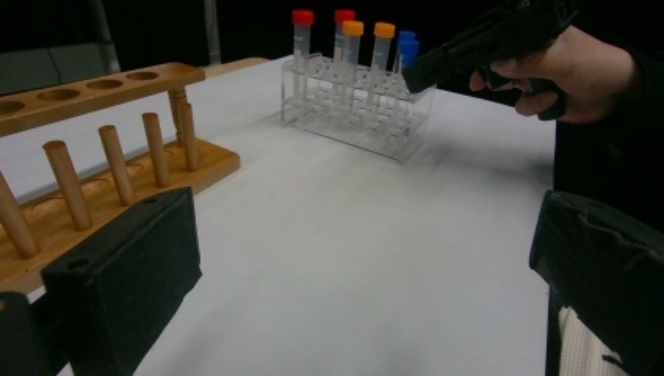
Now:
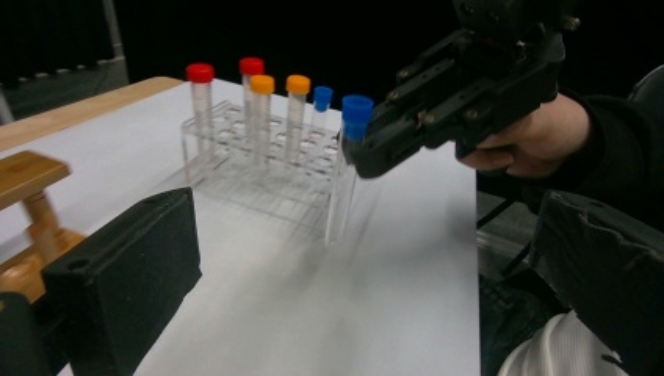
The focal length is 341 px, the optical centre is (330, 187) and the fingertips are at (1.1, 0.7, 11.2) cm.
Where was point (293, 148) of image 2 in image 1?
[376, 87]
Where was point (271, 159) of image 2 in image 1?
[356, 97]
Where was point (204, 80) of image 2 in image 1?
[305, 21]
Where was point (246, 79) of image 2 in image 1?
[339, 25]
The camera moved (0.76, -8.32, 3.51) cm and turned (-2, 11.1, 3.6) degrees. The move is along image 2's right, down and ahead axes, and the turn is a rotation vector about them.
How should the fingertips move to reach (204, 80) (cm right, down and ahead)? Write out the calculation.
Match in image 1: (305, 21)
Lens distortion: small
With the camera's turn undone = (305, 21) rotated by (2, -11.1, -3.6) degrees = (224, 4)
Shift in y = 4 − 80 = -76 px
Pixels from centre = 4 − 187 = -183 px
Depth = (focal length × move down − pixels from centre × move ahead) ÷ shift = (341 × (-8.32) − (-183) × 3.51) ÷ (-76) = (-2837.12 − (-642.33)) ÷ (-76) = -2194.79 ÷ (-76) = 28.9 cm
Right of the camera ≈ -10.8 cm
Down from the camera ≈ -9.2 cm
Offset = (right, down, depth) − fingertips = (-10.8, -9.2, 28.9) − (1.1, 0.7, 11.2) = (-11.9, -9.9, 17.7) cm
Between the fingers? no
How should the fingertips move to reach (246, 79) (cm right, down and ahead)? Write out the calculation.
Match in image 1: (339, 25)
Lens distortion: small
With the camera's turn undone = (339, 25) rotated by (2, -11.1, -3.6) degrees = (261, 9)
Shift in y = 9 − 79 = -70 px
Pixels from centre = 9 − 187 = -178 px
Depth = (focal length × move down − pixels from centre × move ahead) ÷ shift = (341 × (-8.32) − (-178) × 3.51) ÷ (-70) = (-2837.12 − (-624.78)) ÷ (-70) = -2212.34 ÷ (-70) = 31.6 cm
Right of the camera ≈ -7.8 cm
Down from the camera ≈ -10.2 cm
Offset = (right, down, depth) − fingertips = (-7.8, -10.2, 31.6) − (1.1, 0.7, 11.2) = (-8.9, -10.9, 20.4) cm
Between the fingers? no
